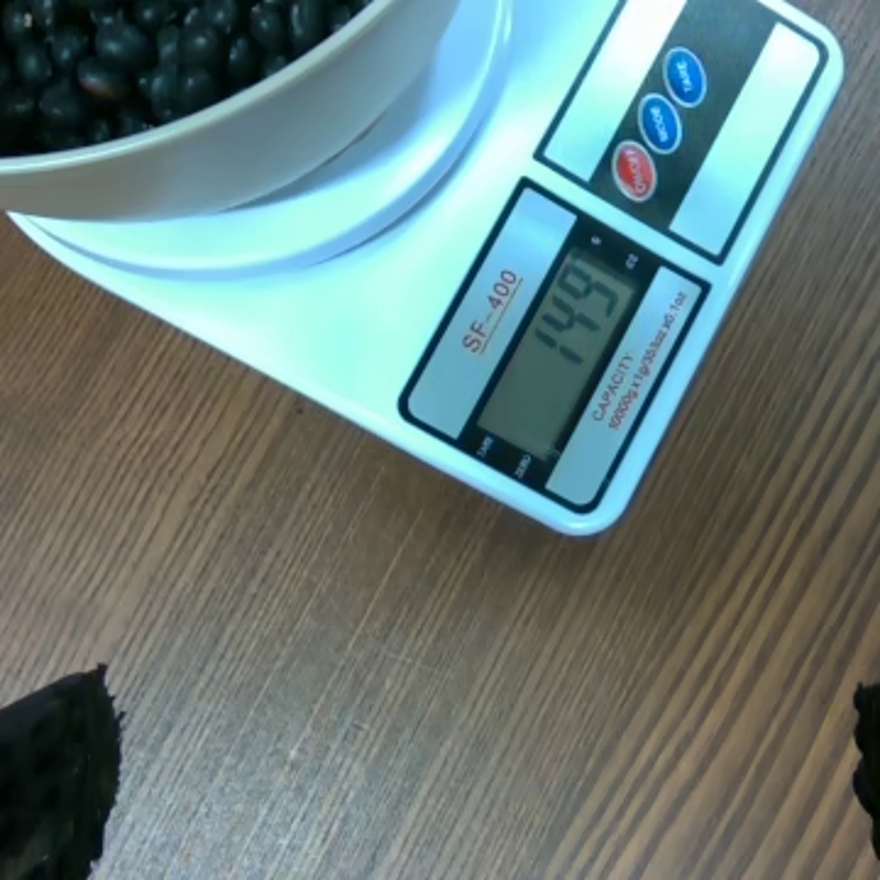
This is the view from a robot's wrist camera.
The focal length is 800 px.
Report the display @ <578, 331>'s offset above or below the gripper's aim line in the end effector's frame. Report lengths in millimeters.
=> Moving 9 mm up aligns it.
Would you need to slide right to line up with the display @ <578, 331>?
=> yes
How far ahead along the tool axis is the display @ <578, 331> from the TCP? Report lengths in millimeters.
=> Roughly 122 mm.
